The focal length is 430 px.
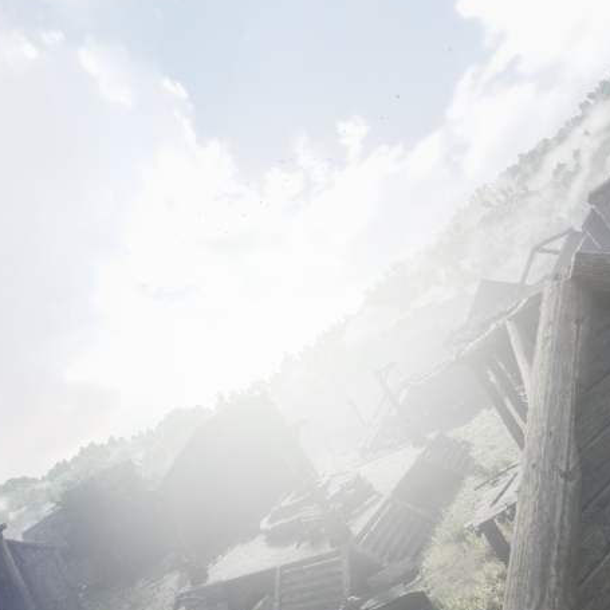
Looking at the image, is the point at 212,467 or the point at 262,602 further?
the point at 212,467

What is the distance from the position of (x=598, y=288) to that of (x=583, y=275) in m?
0.21

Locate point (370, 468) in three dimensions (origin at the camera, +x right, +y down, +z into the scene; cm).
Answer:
(373, 989, 2619)

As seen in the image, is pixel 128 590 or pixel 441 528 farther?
pixel 128 590

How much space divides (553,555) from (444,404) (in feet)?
114

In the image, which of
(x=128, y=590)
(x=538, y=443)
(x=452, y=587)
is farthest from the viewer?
(x=128, y=590)

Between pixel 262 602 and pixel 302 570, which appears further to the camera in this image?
pixel 262 602

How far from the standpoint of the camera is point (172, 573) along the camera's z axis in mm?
33625

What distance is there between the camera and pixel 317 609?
15.4 metres

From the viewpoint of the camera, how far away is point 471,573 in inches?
532

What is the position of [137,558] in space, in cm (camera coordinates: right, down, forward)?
(-1839, 2762, 4446)

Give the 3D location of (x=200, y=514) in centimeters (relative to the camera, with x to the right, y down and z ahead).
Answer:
(-1031, 2028, 4023)

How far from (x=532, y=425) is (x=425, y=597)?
10.1 meters

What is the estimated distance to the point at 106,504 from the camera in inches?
1479

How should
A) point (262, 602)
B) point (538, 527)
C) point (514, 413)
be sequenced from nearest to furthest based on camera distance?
point (538, 527), point (262, 602), point (514, 413)

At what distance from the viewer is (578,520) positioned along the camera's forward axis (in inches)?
147

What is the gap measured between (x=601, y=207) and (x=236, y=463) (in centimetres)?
3213

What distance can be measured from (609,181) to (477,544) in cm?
1943

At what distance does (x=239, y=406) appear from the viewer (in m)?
37.8

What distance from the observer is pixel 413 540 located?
16812 millimetres

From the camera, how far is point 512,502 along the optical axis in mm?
12653

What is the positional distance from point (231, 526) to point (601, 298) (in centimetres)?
4207

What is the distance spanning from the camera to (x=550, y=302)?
4.95m
